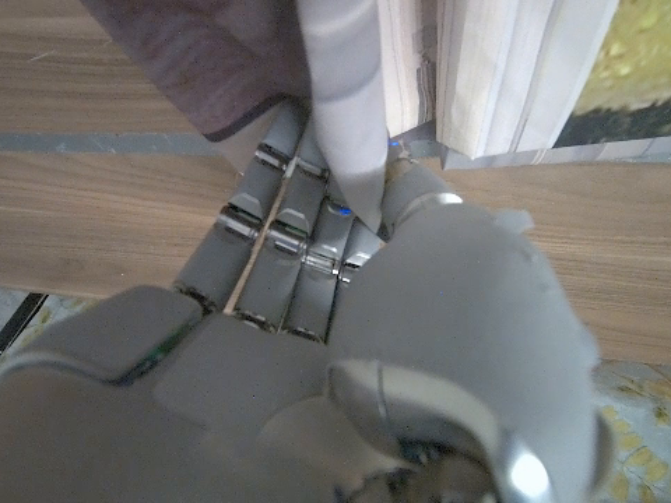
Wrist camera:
<question>How far does the camera sit from the point at <640, 285>? Reply in plain English.</question>
<answer>About 31.7 centimeters from the camera.</answer>
<question>depth of the point at <186, 245>
Reply in plain English.</question>
<answer>Depth: 37.2 centimeters.</answer>
<question>Between the point at <640, 285> and the point at <186, 245>, how far is it? Reply in plain English.</question>
<answer>My estimate is 49.0 centimeters.</answer>
<question>I want the one farther from the camera, the point at <150, 208> or the point at <41, 56>. Reply in plain English.</question>
<answer>The point at <150, 208>, I'd say.</answer>
<question>Does the point at <58, 317> fall at a range of less than 30 centimeters from the camera? True or false?</question>
<answer>False.</answer>
<question>For this image, determine the depth of the point at <218, 162>. Reply in plain English.</question>
<answer>About 28.8 centimeters from the camera.</answer>
